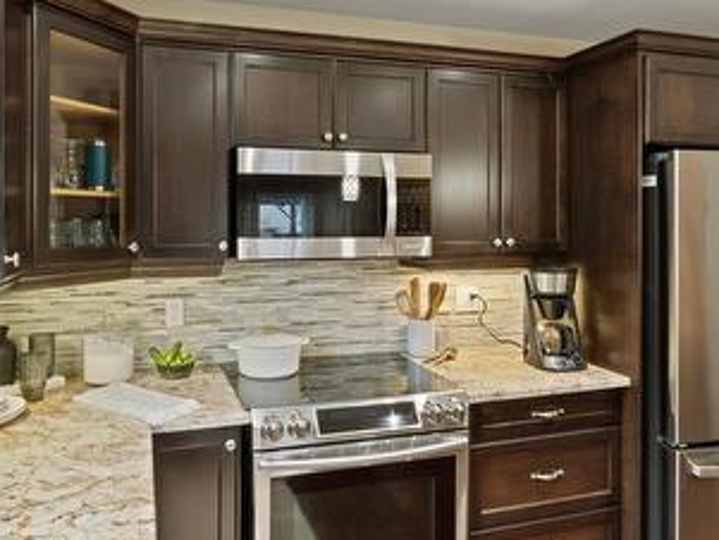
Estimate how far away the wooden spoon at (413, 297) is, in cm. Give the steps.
Edges: (414, 276), (414, 318)
Physical size parallel to the image plane ~ 19.3 cm
Size in pixels = 318 - 276 = 42 px
Focal length ~ 570 px
Depth = focal length * physical size / size in pixels = 570 * 19.3 / 42 = 261.9 cm
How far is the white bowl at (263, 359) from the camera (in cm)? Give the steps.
Edges: (228, 345), (308, 341)
Physical size parallel to the image plane ~ 31.9 cm
Size in pixels = sqrt((308 - 228)**2 + (345 - 341)**2) = 80 px
Depth = focal length * physical size / size in pixels = 570 * 31.9 / 80 = 227.3 cm
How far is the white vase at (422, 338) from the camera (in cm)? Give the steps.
Edges: (420, 319), (420, 358)
Physical size parallel to the image plane ~ 17.8 cm
Size in pixels = 358 - 319 = 39 px
Depth = focal length * physical size / size in pixels = 570 * 17.8 / 39 = 260.2 cm
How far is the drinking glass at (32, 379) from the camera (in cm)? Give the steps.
Edges: (32, 350), (32, 402)
Physical size parallel to the image plane ~ 18.3 cm
Size in pixels = 402 - 350 = 52 px
Depth = focal length * physical size / size in pixels = 570 * 18.3 / 52 = 200.6 cm
